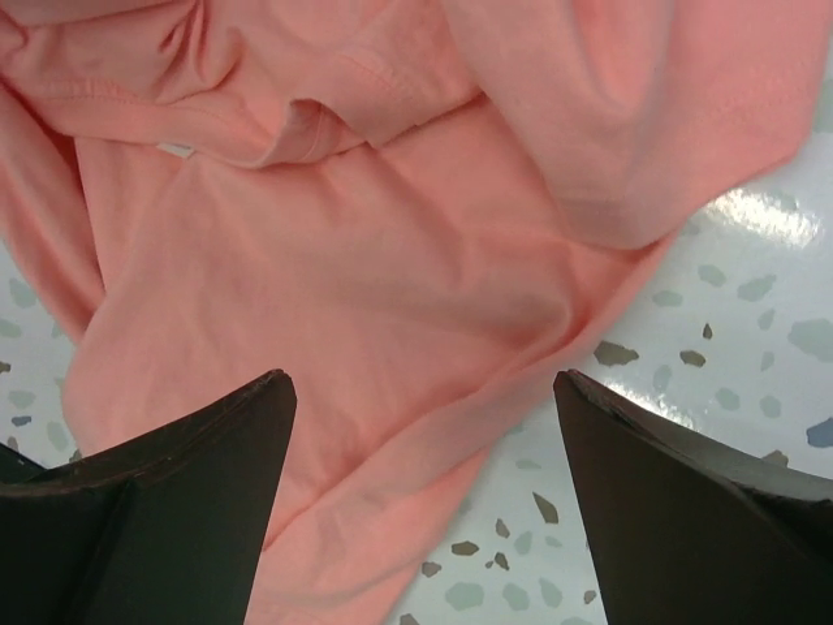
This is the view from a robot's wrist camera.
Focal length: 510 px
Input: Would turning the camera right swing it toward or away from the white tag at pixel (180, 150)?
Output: away from
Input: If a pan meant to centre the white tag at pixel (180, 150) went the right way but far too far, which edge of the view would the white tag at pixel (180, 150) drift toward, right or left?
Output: right
